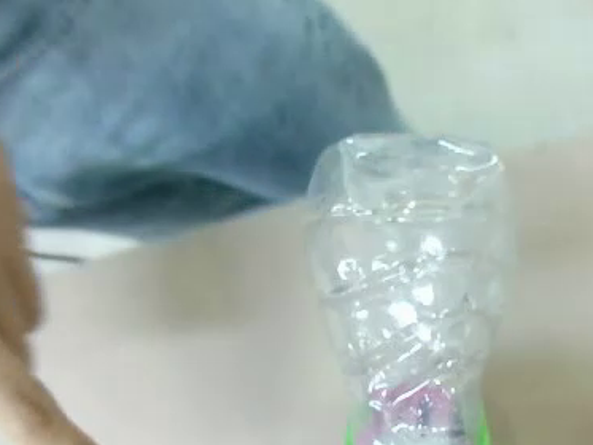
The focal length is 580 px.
(1) Looking at this photo, is point (589,266) farther from the camera than point (579,18)? Reply YES or NO.
Solution: NO
(2) Point (576,218): how much farther than point (372,245)? Use a full sentence.
Solution: The camera's distance to point (576,218) is greater than its distance to point (372,245) by 8.8 cm.
(3) Less than 20 cm from the camera: is that where point (366,385) is? Reply YES or NO.
Solution: YES
(4) How far away does point (452,37) sit from the point where this was shot? Use a full sentence.
Solution: Along the camera's viewing axis, point (452,37) is 114.7 cm out.
(5) How far from the camera would you say point (520,65) is? Use a full sentence.
Solution: The distance from the camera to point (520,65) is 107.2 cm.
(6) Estimate how far point (576,218) lies from point (372,245) in the physical scene. Use a full sentence.
Solution: The vector from point (372,245) to point (576,218) has a length of 12.5 cm.
(7) From point (589,266), how far is point (452,37)? Use a full sentence.
Solution: The distance of point (589,266) from point (452,37) is about 105.5 cm.
